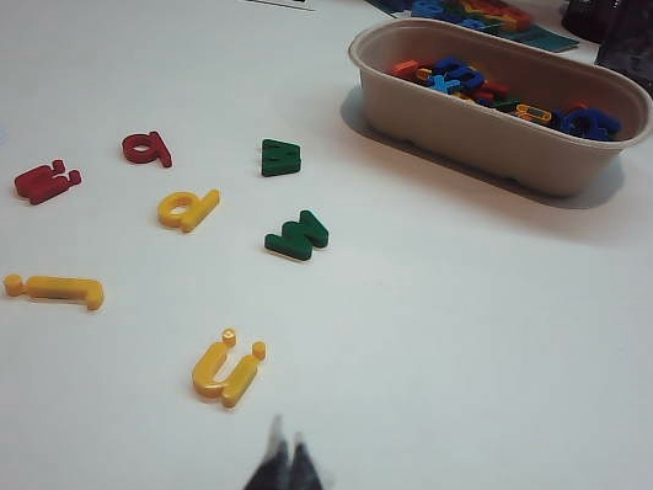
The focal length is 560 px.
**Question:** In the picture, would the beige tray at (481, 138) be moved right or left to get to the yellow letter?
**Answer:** Left.

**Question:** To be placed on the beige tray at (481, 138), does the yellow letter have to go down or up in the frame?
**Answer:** Up.

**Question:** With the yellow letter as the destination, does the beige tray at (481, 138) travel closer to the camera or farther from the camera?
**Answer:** Closer.

